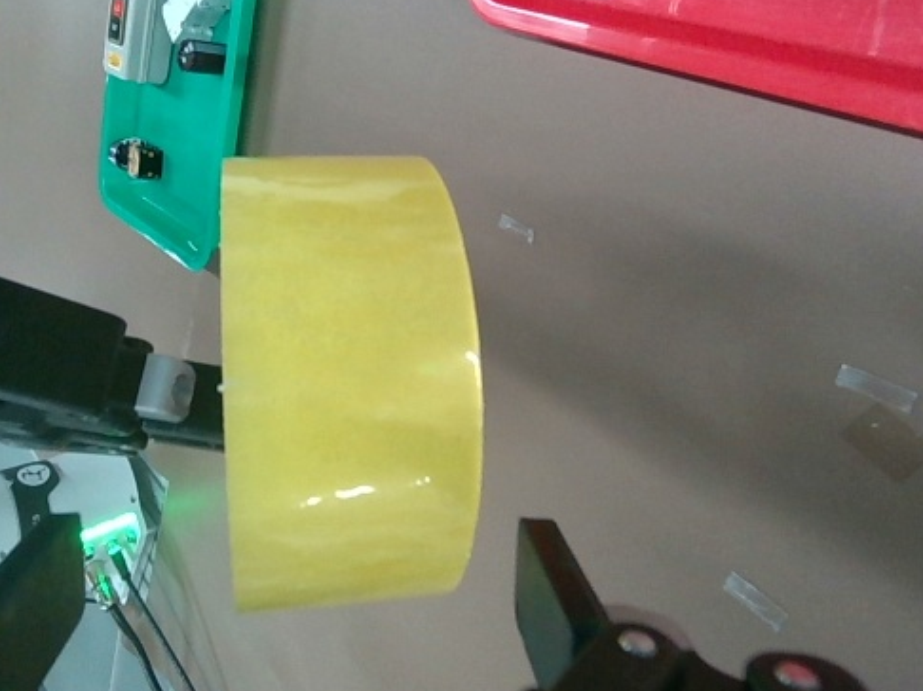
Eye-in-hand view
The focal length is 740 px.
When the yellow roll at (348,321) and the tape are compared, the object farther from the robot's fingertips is the tape.
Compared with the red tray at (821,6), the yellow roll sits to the left in the photo.
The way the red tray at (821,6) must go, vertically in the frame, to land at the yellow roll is down.
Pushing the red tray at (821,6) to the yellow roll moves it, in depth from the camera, closer
